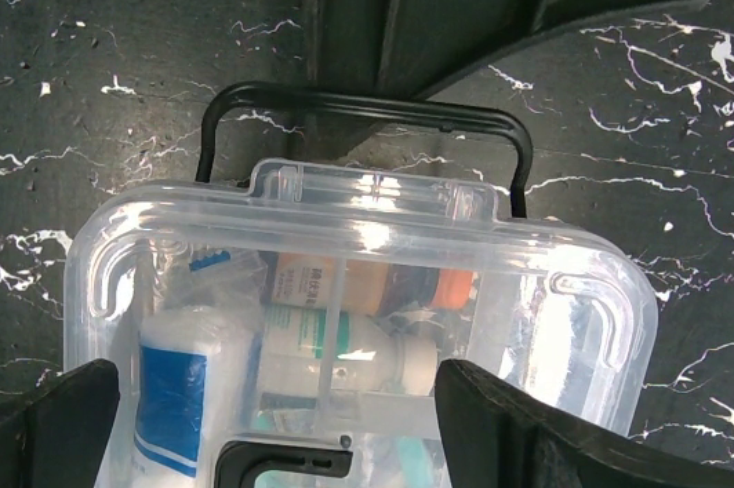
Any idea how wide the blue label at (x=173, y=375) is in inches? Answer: about 0.7 inches
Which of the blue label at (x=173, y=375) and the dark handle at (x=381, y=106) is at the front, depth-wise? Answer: the blue label
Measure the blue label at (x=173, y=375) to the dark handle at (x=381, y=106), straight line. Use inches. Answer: about 4.3 inches
